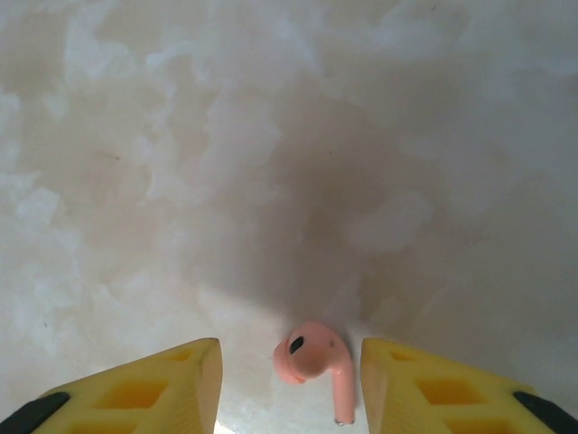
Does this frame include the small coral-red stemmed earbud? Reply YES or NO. YES
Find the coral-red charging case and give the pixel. coral-red charging case not found
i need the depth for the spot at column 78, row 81 5.3 in
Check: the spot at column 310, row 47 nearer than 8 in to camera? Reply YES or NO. YES
